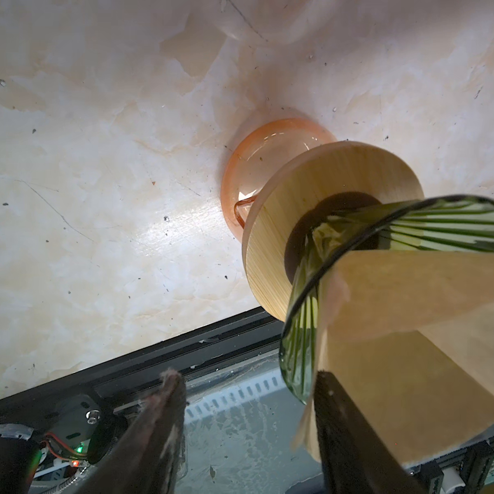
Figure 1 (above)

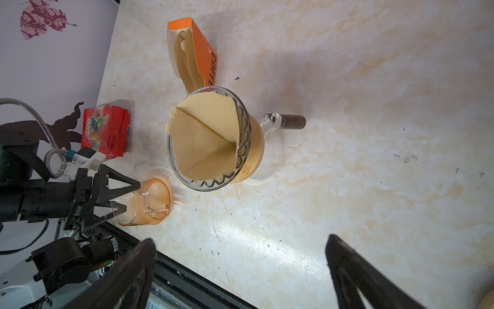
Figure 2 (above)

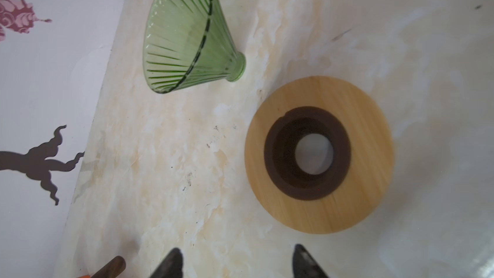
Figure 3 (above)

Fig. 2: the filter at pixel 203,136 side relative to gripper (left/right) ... left
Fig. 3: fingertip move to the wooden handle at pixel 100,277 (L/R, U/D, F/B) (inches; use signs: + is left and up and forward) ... (+7.1, -7.1, +4.0)
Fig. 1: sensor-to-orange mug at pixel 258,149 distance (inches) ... 8.3
